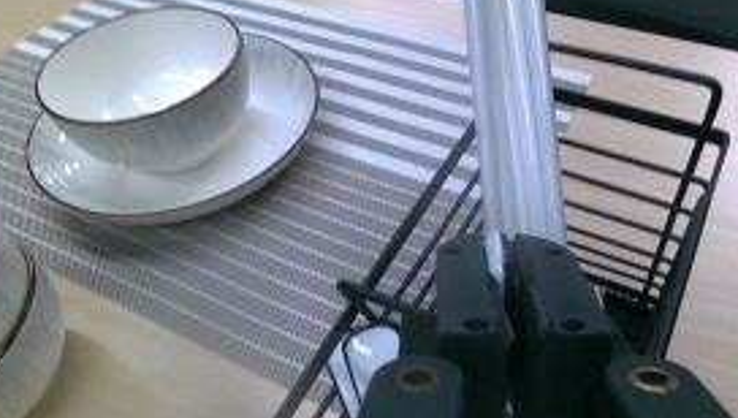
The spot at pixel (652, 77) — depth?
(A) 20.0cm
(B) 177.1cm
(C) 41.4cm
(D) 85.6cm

(C) 41.4cm

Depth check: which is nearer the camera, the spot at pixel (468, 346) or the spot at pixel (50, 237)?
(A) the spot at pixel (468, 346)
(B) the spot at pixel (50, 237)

(A) the spot at pixel (468, 346)

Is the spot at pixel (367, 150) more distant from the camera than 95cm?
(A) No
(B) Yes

(A) No

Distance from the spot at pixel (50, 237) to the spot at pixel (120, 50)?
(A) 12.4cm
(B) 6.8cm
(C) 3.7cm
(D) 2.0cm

(A) 12.4cm

